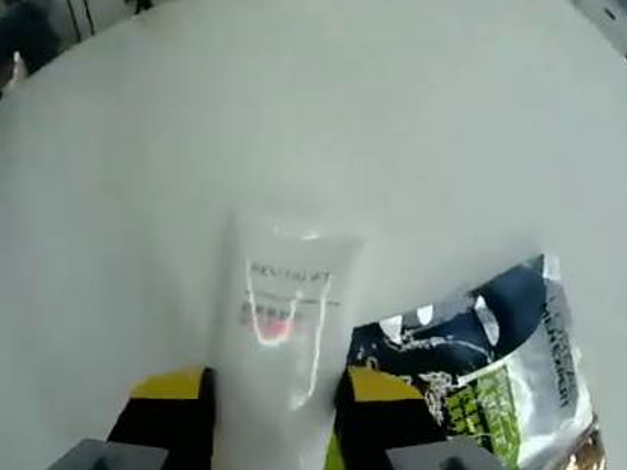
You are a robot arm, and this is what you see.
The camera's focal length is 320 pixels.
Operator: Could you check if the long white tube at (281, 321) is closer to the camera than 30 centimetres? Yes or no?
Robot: Yes
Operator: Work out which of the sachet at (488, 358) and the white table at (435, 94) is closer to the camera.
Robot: sachet
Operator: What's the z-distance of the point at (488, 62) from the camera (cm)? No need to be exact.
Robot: 22
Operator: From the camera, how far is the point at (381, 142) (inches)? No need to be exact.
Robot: 7
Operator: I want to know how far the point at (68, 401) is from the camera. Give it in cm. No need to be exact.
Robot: 11
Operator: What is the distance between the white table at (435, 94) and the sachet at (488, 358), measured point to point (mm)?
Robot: 167
